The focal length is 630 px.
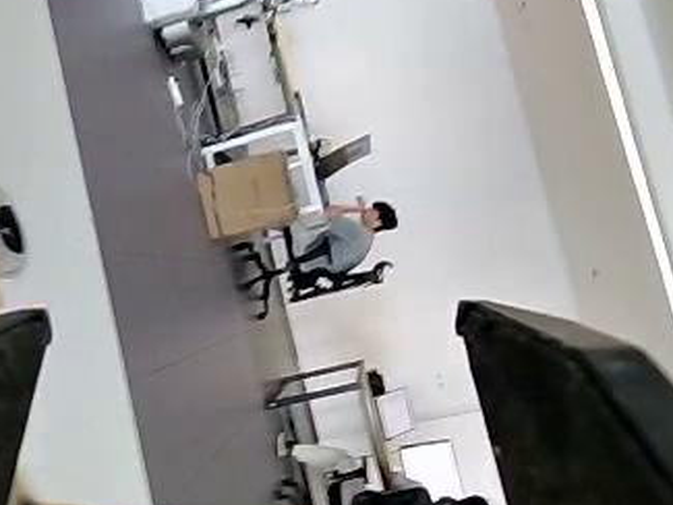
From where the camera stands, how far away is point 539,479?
3.08 inches

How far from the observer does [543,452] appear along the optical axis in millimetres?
77

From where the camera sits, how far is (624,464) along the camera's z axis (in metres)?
0.063

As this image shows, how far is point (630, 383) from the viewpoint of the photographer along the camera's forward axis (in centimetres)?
6.9

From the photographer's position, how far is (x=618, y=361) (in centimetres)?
7.3

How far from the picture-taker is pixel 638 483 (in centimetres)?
6.1

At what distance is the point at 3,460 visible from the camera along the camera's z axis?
80 millimetres

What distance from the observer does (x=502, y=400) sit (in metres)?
0.088
